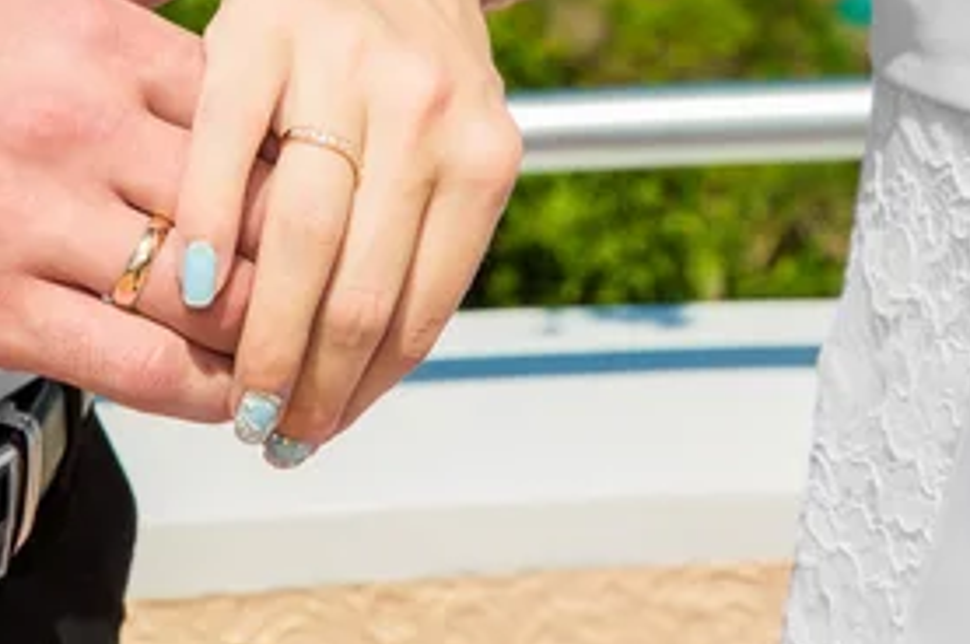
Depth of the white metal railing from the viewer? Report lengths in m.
1.60 metres
